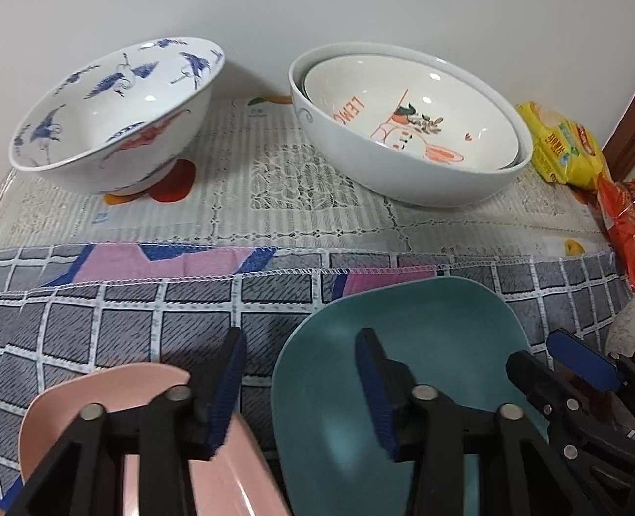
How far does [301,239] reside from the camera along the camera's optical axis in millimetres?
192

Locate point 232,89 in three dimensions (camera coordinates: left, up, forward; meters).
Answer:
(0.086, 0.174, 0.269)

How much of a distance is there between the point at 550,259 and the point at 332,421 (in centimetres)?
20.7

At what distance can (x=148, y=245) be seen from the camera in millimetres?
170

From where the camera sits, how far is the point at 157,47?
0.199 m

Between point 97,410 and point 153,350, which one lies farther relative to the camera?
point 153,350

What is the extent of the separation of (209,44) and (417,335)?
0.256m

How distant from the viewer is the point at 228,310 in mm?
144

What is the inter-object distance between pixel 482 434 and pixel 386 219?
0.162 meters

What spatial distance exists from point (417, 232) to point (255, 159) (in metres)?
0.135

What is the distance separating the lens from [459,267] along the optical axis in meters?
0.180

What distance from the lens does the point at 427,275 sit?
0.569 feet

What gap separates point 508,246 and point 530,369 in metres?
0.113

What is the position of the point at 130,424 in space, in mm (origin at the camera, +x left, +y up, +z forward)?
(50, -46, 62)

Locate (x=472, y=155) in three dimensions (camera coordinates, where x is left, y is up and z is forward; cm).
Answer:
(-13.7, 8.9, 23.0)

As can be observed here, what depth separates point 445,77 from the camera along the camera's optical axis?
24.0 cm

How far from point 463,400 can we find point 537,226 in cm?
18.0

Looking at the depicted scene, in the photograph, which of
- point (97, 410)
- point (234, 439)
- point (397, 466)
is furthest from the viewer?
point (397, 466)

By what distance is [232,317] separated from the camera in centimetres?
14.4

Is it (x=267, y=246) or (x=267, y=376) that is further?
(x=267, y=246)

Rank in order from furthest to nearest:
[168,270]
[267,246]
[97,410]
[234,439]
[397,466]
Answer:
[267,246] → [168,270] → [397,466] → [234,439] → [97,410]

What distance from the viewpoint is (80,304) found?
137 millimetres

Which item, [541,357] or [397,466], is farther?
[541,357]
